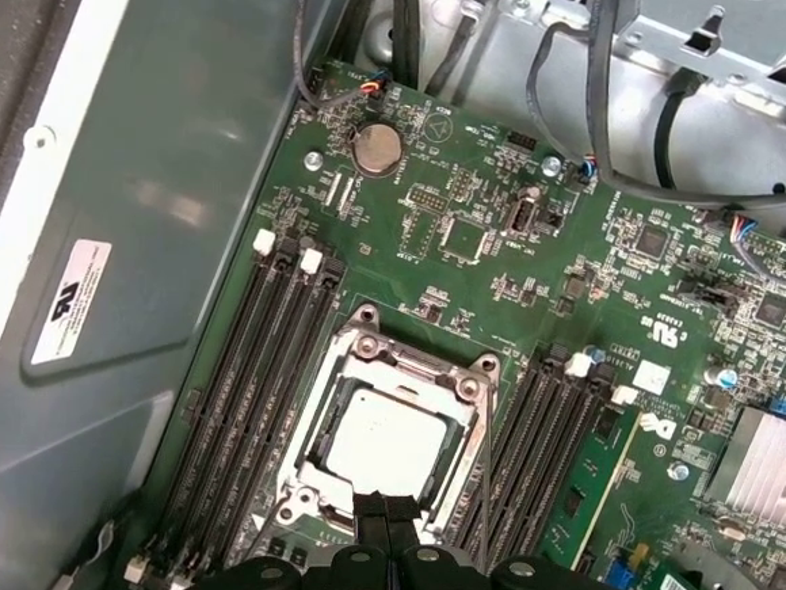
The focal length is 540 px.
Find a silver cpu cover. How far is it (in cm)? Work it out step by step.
Position in the image: (393, 417)
Endpoints: (305, 406), (470, 470)
Size in pixels = sqrt((470 - 305)^2 + (470 - 406)^2) = 177 px
True size ≈ 7.6 cm
Distance from the camera = focal length * true size / size in pixels = 540 * 7.6 / 177 = 23.2 cm
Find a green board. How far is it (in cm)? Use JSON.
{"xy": [462, 286], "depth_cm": 22.9}
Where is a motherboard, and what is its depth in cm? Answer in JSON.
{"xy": [474, 331], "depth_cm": 22.9}
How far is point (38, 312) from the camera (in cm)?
11.3
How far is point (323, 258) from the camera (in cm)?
22.3
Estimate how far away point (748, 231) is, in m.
0.207
